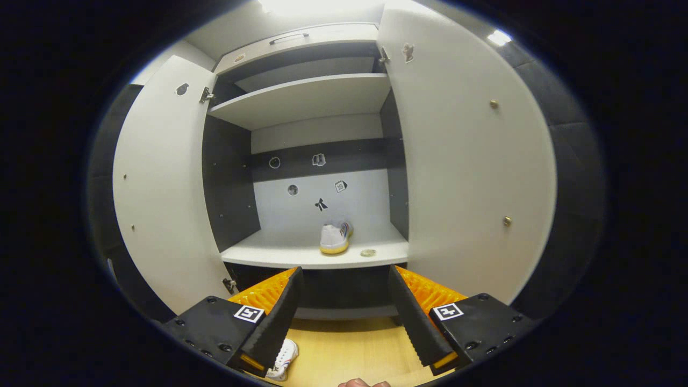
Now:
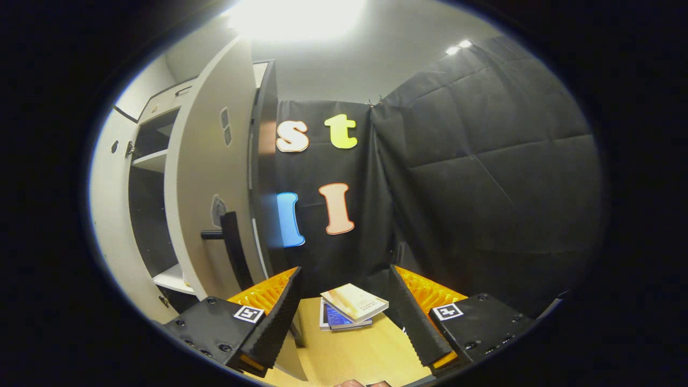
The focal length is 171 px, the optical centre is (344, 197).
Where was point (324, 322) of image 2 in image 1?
hidden
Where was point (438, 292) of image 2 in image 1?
on the gripper
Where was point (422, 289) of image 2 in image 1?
on the gripper
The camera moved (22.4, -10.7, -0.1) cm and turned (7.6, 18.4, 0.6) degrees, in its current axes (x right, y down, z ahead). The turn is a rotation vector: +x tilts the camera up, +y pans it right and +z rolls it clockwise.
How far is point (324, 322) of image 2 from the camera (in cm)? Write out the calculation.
In image 1: hidden, so can't triangulate
Depth ≈ 49.3 cm
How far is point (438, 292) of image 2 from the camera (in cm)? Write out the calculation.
In image 1: it moves with the camera, so can't triangulate
Depth ≈ 8.5 cm
